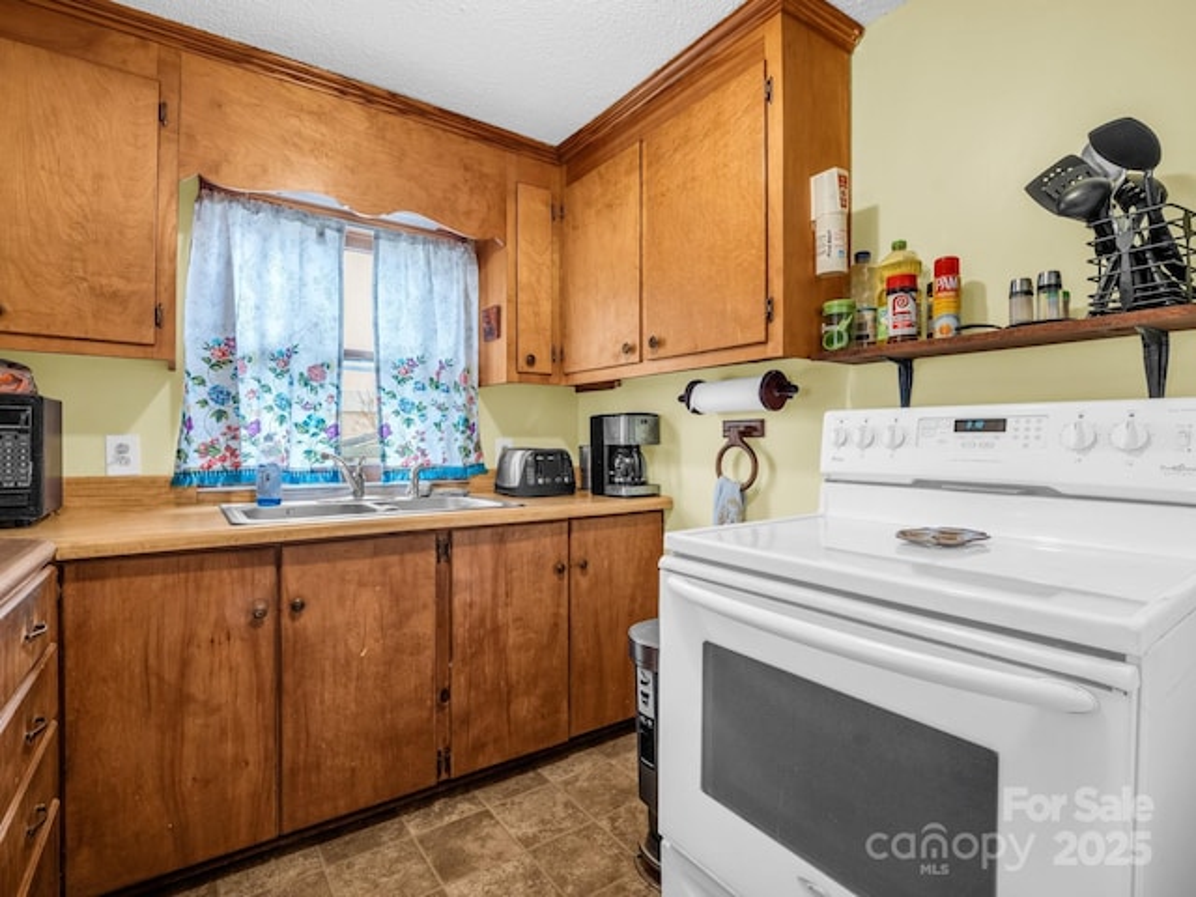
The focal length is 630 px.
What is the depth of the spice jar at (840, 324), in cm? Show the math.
Edge pixels: (839, 298), (836, 350)
Real size ≈ 13.5 cm
Size in pixels = √((839 − 836)² + (350 − 298)²) = 52 px
Depth = focal length × real size ÷ size in pixels = 630 × 13.5 ÷ 52 = 163.6 cm
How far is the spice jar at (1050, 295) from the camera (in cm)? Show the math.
Edge pixels: (1052, 269), (1052, 320)
Real size ≈ 10.2 cm
Size in pixels = 320 − 269 = 51 px
Depth = focal length × real size ÷ size in pixels = 630 × 10.2 ÷ 51 = 126.0 cm
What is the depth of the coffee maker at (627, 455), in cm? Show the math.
Edge pixels: (626, 412), (626, 497)
Real size ≈ 31.9 cm
Size in pixels = 497 − 412 = 85 px
Depth = focal length × real size ÷ size in pixels = 630 × 31.9 ÷ 85 = 236.4 cm
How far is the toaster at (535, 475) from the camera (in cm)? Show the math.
Edge pixels: (495, 472), (575, 472)
Real size ≈ 30.0 cm
Size in pixels = 575 − 495 = 80 px
Depth = focal length × real size ÷ size in pixels = 630 × 30.0 ÷ 80 = 236.2 cm
